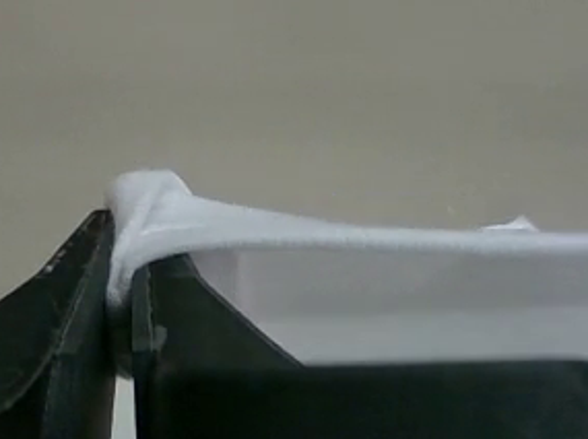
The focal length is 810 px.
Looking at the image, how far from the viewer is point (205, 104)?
73.2cm

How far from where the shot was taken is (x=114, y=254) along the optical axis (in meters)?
0.123

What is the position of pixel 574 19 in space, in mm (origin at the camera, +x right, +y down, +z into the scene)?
(246, -180, 752)

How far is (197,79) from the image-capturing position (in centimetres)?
71.4

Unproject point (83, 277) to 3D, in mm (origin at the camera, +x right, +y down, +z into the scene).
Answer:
(-28, 8, 107)

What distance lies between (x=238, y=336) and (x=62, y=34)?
627 millimetres

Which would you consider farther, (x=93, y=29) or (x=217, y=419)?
(x=93, y=29)

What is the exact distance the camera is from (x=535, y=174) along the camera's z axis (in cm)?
85.9

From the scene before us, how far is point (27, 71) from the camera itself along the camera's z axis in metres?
0.676

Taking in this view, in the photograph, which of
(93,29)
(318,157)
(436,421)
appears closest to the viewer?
(436,421)

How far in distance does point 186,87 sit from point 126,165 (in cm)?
10.2

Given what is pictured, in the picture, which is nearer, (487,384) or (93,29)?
(487,384)

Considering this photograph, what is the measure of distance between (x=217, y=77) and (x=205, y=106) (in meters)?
0.032

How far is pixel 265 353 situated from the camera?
8.4 cm

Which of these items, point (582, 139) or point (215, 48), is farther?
point (582, 139)

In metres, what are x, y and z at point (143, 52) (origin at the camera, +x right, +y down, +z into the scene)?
(-0.131, -0.147, 0.687)

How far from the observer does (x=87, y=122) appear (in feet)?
2.364

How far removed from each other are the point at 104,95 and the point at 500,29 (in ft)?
1.177

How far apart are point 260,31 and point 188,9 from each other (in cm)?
6.8

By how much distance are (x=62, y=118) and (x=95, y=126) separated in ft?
0.104

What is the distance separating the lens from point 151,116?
0.729 meters

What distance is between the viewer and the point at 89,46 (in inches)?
26.51

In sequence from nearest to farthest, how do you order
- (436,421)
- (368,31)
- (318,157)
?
(436,421)
(368,31)
(318,157)
